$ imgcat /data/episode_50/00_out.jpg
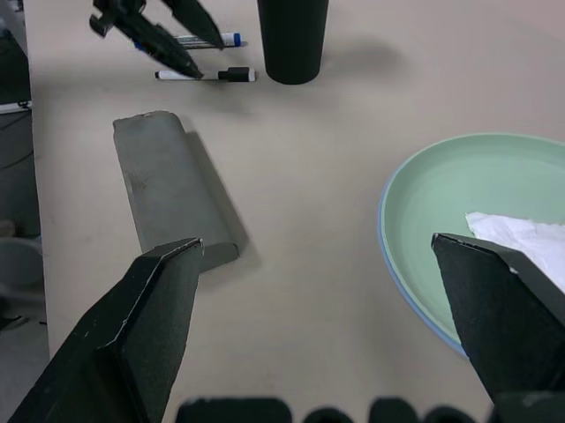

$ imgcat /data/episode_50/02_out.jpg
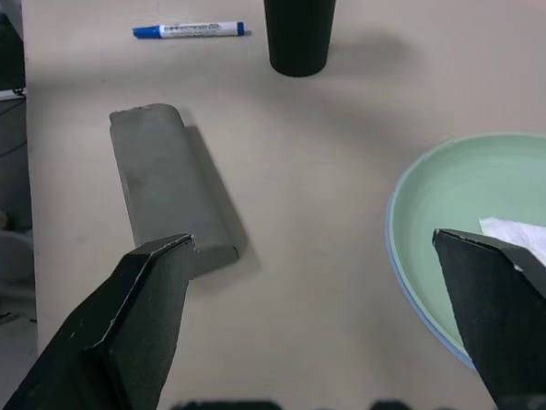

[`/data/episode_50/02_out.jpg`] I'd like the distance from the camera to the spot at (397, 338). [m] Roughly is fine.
Maybe 0.22 m.
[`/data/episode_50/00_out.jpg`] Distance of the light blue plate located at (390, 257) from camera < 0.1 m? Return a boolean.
False
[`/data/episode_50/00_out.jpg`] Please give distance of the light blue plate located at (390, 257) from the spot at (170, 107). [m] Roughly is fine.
roughly 0.28 m
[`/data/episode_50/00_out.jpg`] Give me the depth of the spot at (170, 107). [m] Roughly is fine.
Around 0.37 m.
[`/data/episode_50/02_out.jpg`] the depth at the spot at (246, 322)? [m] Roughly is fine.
0.23 m.
